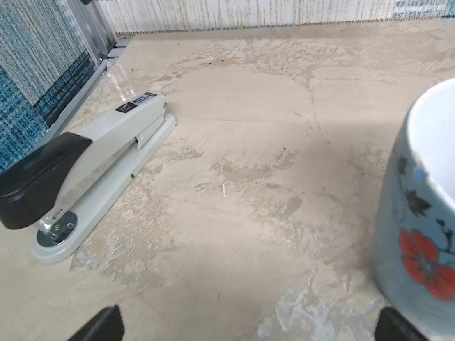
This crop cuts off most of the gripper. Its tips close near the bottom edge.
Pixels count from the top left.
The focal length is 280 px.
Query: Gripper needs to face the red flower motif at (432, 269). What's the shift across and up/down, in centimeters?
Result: right by 6.3 / up by 1.6
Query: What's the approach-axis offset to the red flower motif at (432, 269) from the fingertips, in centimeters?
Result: 0.7
